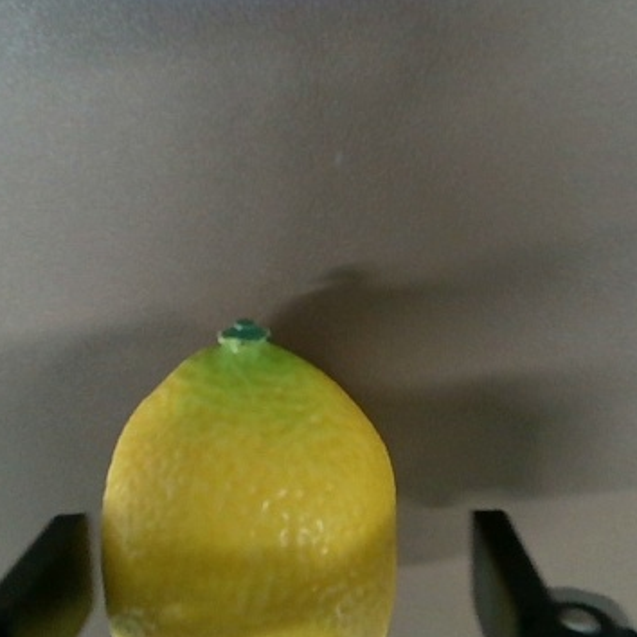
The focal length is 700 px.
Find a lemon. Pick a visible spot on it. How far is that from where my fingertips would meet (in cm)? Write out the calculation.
Where the fingertips would meet: pixel (282, 526), depth: about 16.4 cm
Lemon: pixel (249, 522), depth: about 12.0 cm
Forward = object depth - fingertip depth = 12.0 - 16.4 = -4.4 cm
Right of the fingertips: about -0.3 cm
Down from the fingertips: about -1.6 cm
Total distance = sqrt(forward^2 + right^2 + down^2) = sqrt((-4.4)^2 + (-0.3)^2 + (-1.6)^2) = 4.7 cm
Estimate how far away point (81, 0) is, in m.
0.133
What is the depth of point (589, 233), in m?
0.140
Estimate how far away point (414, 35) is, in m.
0.127
